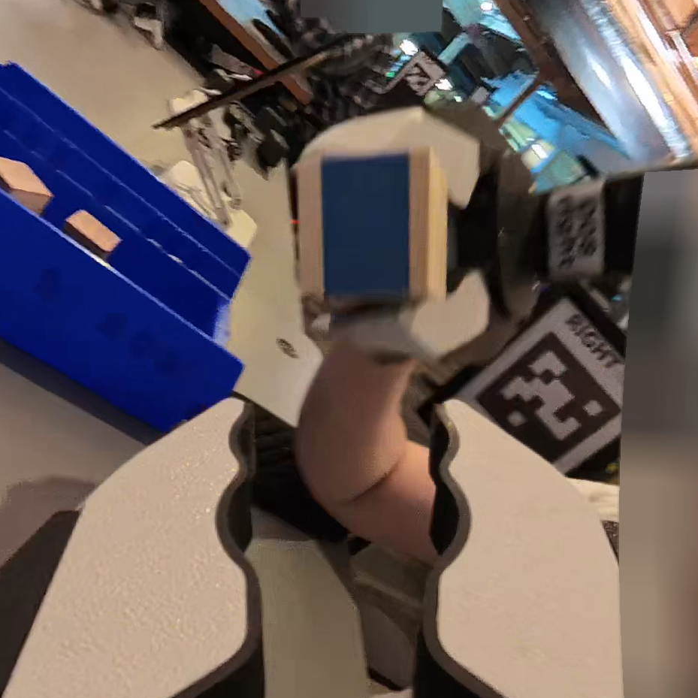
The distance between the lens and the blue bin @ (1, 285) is 411 millimeters.
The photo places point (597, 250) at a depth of 280 millimeters.
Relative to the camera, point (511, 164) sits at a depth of 275 millimeters.
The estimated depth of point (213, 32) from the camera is 1869 millimeters.
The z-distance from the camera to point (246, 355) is 706 millimeters.
